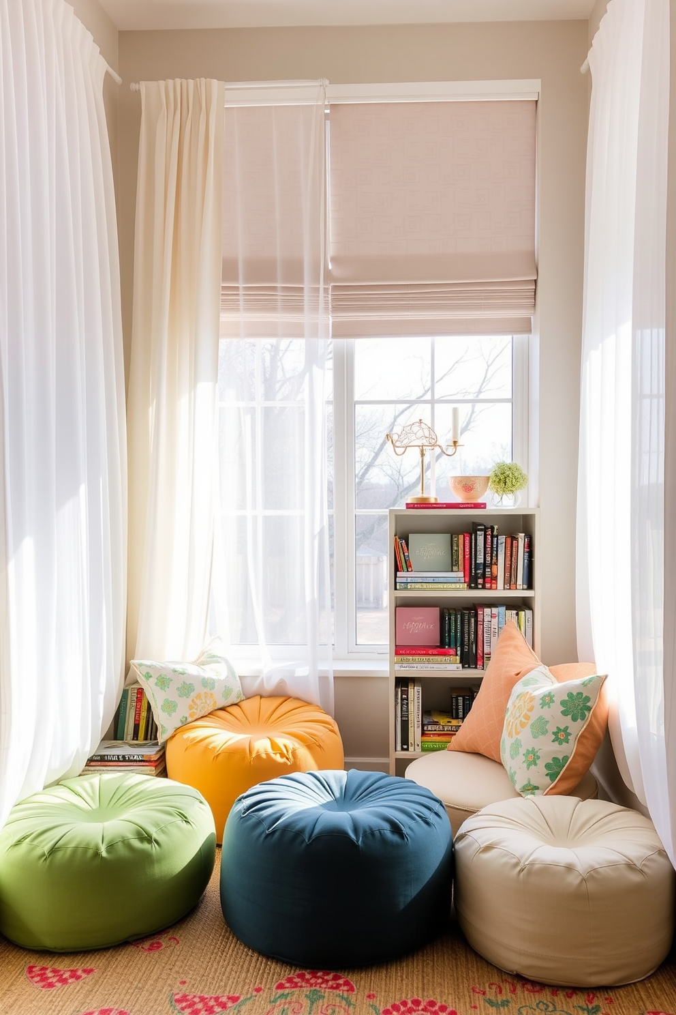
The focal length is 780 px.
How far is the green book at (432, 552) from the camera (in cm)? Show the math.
Edges: (409, 552), (451, 552)
Actual size ~ 15.8 cm
Size in the image = 451 - 409 = 42 px
Distance from the camera = focal length * actual size / size in the image = 780 * 15.8 / 42 = 293.4 cm
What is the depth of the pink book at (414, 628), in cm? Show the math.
Edges: (395, 626), (439, 626)
Actual size ~ 16.7 cm
Size in the image = 439 - 395 = 44 px
Distance from the camera = focal length * actual size / size in the image = 780 * 16.7 / 44 = 296.0 cm
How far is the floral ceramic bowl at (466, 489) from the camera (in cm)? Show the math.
Edges: (449, 484), (488, 484)
Actual size ~ 14.8 cm
Size in the image = 488 - 449 = 39 px
Distance from the camera = focal length * actual size / size in the image = 780 * 14.8 / 39 = 296.0 cm
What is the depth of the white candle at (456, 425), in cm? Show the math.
Edges: (455, 406), (455, 444)
Actual size ~ 14.3 cm
Size in the image = 444 - 406 = 38 px
Distance from the camera = focal length * actual size / size in the image = 780 * 14.3 / 38 = 293.5 cm
